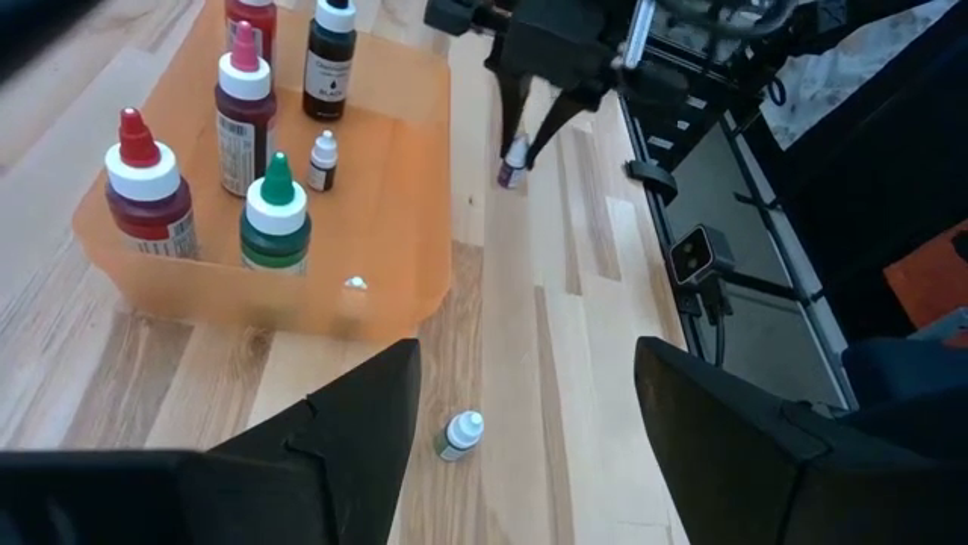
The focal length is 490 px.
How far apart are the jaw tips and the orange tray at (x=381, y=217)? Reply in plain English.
The fingertips are 29.7 cm from the orange tray at (x=381, y=217).
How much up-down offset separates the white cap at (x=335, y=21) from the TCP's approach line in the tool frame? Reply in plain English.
Shift 10.9 cm up to line up.
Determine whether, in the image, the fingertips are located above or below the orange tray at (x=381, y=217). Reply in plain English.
In the image, the fingertips are below the orange tray at (x=381, y=217).
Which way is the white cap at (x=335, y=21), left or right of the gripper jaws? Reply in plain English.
My answer: left.
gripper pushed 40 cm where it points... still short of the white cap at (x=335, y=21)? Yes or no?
No
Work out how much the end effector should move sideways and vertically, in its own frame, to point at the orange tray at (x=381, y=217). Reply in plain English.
Aligning the claw with the orange tray at (x=381, y=217) in the end effector's frame takes 9.4 cm left and 3.1 cm down.
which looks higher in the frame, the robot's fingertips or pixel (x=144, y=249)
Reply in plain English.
In the frame, pixel (x=144, y=249) appears higher than the robot's fingertips.
